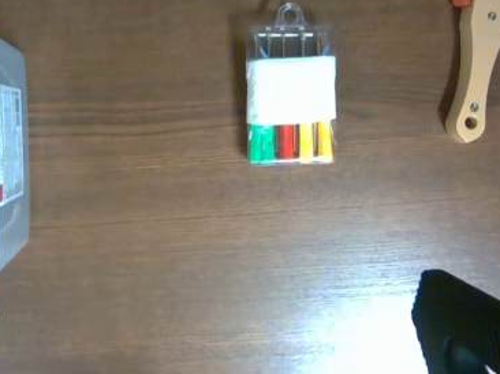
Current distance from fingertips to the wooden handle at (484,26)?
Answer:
373 mm
